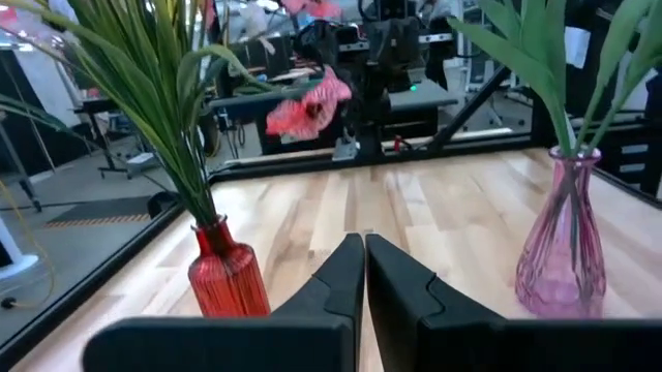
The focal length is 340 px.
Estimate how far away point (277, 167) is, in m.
0.77
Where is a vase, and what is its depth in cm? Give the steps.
Location: (223, 272)
Endpoints: (190, 281), (256, 261)
Size in the image = √((256 - 190)² + (281 - 261)²) = 69 px
Real size ≈ 5.6 cm
Depth = focal length · real size / size in the image = 340 · 5.6 / 69 = 27.6 cm
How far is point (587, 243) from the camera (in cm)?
27.1
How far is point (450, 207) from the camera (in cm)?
50.7
